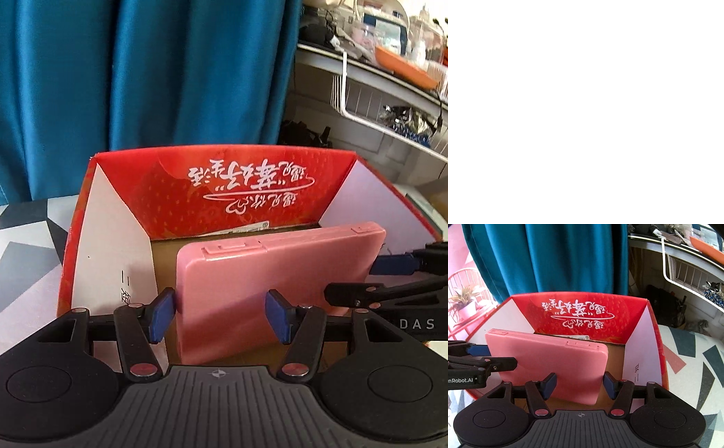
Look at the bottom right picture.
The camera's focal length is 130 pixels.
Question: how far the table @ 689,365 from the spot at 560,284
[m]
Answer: Somewhere around 0.431 m.

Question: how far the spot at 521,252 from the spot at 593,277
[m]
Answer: Somewhere around 0.225 m.

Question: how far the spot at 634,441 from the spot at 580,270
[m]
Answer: Somewhere around 0.398 m.

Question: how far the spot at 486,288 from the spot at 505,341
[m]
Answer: Somewhere around 0.793 m.

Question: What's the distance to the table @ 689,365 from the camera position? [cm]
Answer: It's 22.6 cm away.

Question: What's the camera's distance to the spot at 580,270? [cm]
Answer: About 33.8 cm.

